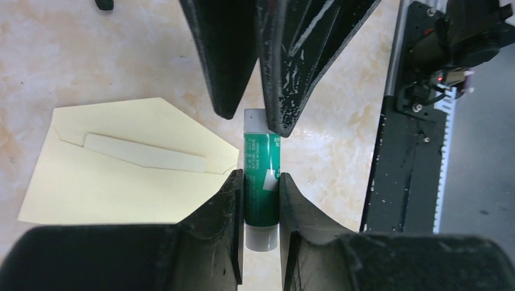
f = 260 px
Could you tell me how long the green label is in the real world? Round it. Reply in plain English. Around 0.05 meters long.
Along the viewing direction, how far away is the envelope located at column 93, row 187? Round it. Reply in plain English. About 0.30 meters from the camera.
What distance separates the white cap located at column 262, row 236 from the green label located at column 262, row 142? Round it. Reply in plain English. 0.05 meters
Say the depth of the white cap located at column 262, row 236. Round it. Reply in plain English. It's 0.13 meters away.
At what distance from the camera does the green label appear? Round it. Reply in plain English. Estimated at 0.13 meters.
